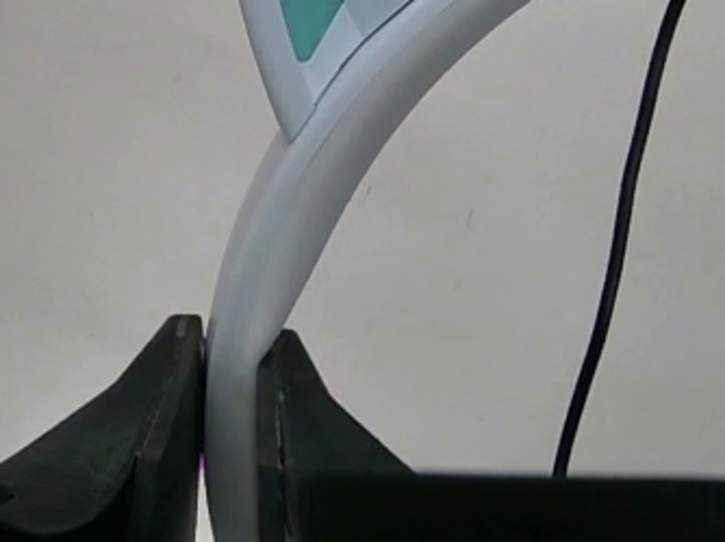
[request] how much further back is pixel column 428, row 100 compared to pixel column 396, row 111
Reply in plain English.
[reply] Looks like 17.5 inches.
